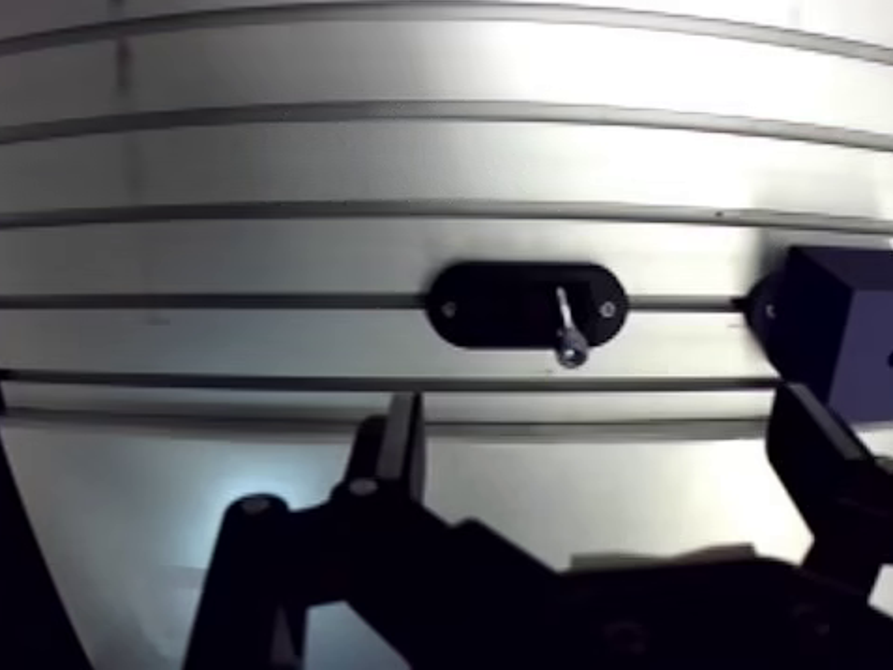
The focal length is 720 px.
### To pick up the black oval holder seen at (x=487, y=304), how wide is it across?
Looks like 4.4 centimetres.

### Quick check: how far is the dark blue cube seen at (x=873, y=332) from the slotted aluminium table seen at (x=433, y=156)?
Looks like 23.6 centimetres.

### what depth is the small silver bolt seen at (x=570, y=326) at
Depth: 34.4 centimetres.

